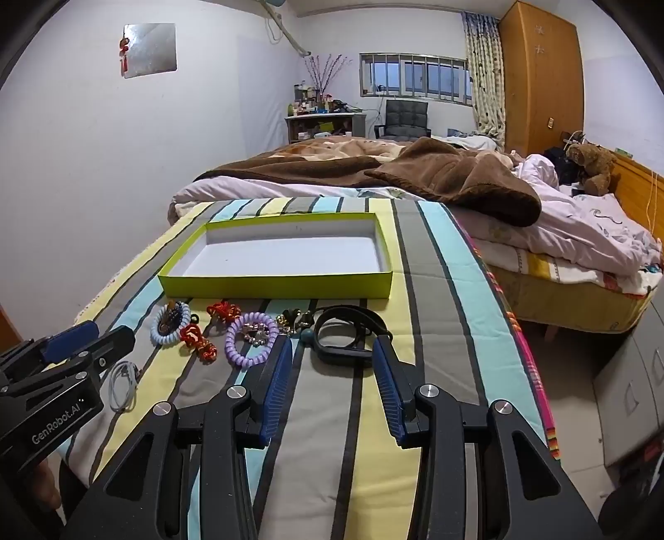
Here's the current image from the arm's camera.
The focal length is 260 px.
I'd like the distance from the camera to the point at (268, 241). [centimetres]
37.3 cm from the camera.
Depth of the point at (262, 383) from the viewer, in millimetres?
I'd say 82 mm.
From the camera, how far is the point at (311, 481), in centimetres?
Close to 12.4 cm.
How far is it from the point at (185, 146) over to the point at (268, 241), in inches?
Looks like 57.0 in.
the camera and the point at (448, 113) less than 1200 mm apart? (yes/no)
No
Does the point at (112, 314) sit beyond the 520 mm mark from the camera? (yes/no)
No
